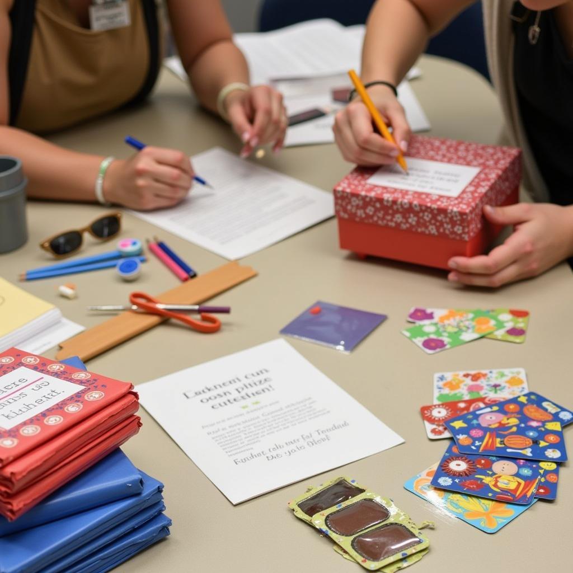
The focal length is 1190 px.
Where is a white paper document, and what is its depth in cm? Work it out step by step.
Position in the image: (263, 419)
Opposite edges: (141, 403), (403, 440)
Size in pixels = sqrt((403 - 141)^2 + (440 - 403)^2) = 265 px
Physical size ≈ 28.3 cm
Depth = focal length * physical size / size in pixels = 1190 * 28.3 / 265 = 127.1 cm
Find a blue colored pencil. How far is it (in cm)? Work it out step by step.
Position in the image: (74, 269)
Opposite edges: (20, 278), (145, 258)
Size in pixels = sqrt((145 - 20)^2 + (278 - 258)^2) = 127 px
Physical size ≈ 16.6 cm
Depth = focal length * physical size / size in pixels = 1190 * 16.6 / 127 = 155.5 cm
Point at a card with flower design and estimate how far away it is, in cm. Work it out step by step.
Position in the image: (464, 503)
Opposite edges: (405, 483), (511, 520)
Size in pixels = sqrt((511 - 405)^2 + (520 - 483)^2) = 112 px
Physical size ≈ 10.9 cm
Depth = focal length * physical size / size in pixels = 1190 * 10.9 / 112 = 115.8 cm
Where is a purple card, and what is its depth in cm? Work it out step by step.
Position in the image: (333, 325)
Opposite edges: (281, 330), (386, 317)
Size in pixels = sqrt((386 - 281)^2 + (330 - 317)^2) = 106 px
Physical size ≈ 12.7 cm
Depth = focal length * physical size / size in pixels = 1190 * 12.7 / 106 = 142.6 cm
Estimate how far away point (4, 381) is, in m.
1.134
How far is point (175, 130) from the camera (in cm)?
200.4
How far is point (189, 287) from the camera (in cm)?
150.6
